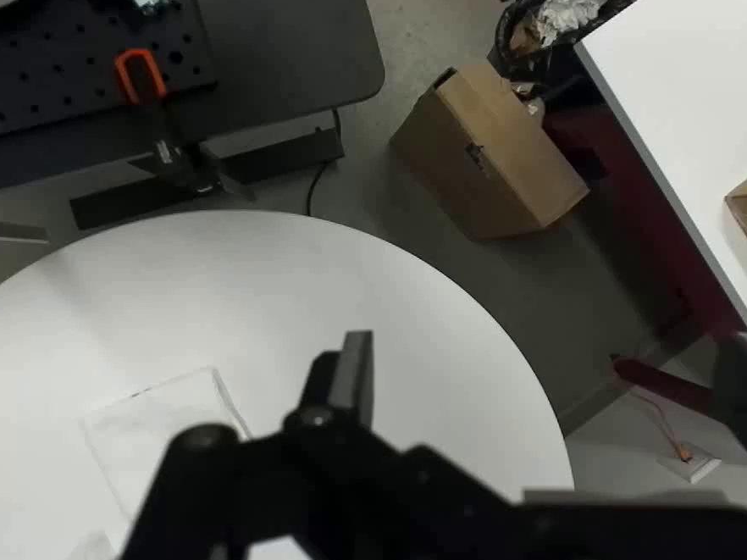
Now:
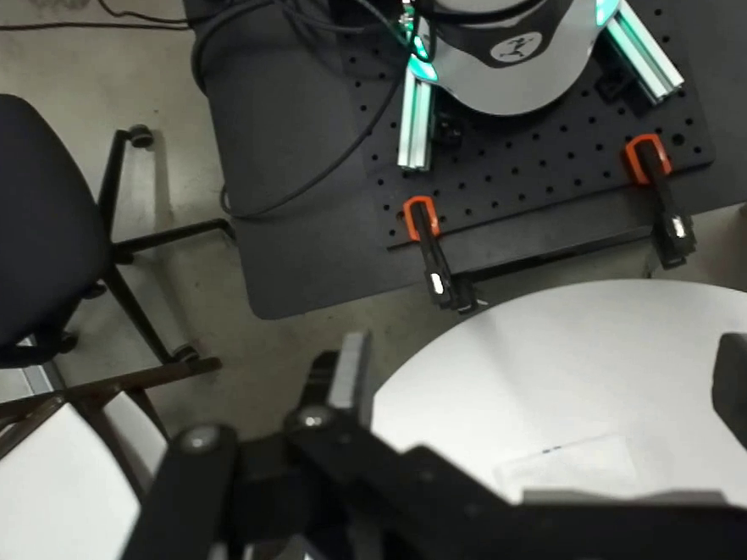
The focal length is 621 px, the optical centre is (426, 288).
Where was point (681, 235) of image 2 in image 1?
[180, 160]
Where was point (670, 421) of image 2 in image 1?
[257, 349]
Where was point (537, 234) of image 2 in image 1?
[27, 160]
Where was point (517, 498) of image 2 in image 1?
[103, 448]
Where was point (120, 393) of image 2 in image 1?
out of view
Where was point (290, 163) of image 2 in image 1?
out of view
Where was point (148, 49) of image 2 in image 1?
out of view
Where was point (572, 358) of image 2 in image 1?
[151, 296]
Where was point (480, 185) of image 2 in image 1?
out of view
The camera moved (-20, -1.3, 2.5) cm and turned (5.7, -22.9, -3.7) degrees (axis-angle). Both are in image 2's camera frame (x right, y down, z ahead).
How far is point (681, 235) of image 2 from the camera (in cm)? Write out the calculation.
In image 1: (180, 160)
Lens distortion: small
Corrected for the turn = (180, 160) rotated by (-5.7, 22.9, 3.7) degrees = (448, 224)
Shift in x = 448 - 681 = -233 px
Pixels from centre = 448 - 426 = 22 px
Depth = (focal length * move right - pixels from centre * move ahead) / shift = (621 * (-20) - 22 * 2.5) / (-233) = (-12420 - 55) / (-233) = -12475 / (-233) = 53.5 cm
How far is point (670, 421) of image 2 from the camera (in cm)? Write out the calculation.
In image 1: (257, 349)
Lens distortion: small
Corrected for the turn = (257, 349) rotated by (-5.7, 22.9, 3.7) degrees = (504, 407)
Shift in x = 504 - 670 = -166 px
Pixels from centre = 504 - 426 = 78 px
Depth = (focal length * move right - pixels from centre * move ahead) / shift = (621 * (-20) - 78 * 2.5) / (-166) = (-12420 - 195) / (-166) = -12615 / (-166) = 76.0 cm
